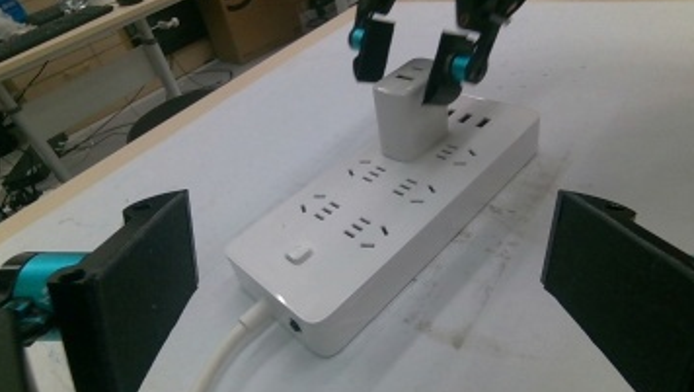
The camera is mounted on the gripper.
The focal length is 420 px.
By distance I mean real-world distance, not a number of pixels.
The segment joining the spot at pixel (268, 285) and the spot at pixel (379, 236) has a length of 2.5 inches.
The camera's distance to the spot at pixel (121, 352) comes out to 2.7 inches.
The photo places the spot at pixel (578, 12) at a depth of 19.9 inches.
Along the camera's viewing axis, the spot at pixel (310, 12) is 135.4 inches out.
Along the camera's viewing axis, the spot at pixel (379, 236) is 8.8 inches out.
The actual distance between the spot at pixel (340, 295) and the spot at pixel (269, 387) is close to 2.2 inches.
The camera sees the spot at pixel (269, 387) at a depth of 7.8 inches.
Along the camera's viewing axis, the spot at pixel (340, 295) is 7.8 inches out.
